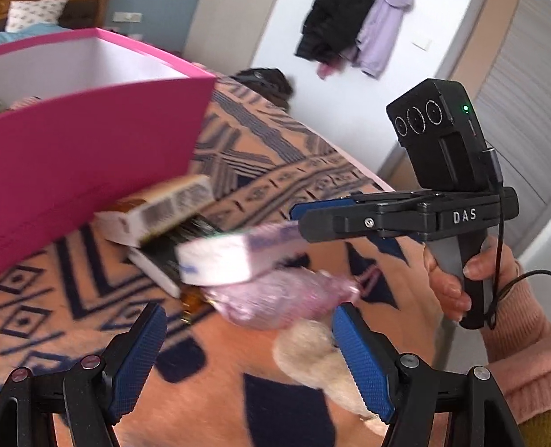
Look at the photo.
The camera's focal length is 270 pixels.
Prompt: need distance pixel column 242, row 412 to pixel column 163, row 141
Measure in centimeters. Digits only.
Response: 19.8

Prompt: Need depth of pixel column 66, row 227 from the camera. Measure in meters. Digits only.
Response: 0.154

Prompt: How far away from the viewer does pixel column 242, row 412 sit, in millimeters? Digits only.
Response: 126

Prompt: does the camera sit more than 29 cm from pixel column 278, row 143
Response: Yes.

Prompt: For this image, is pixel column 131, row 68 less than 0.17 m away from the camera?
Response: No.

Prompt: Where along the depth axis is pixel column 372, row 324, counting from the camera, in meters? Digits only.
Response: 0.213

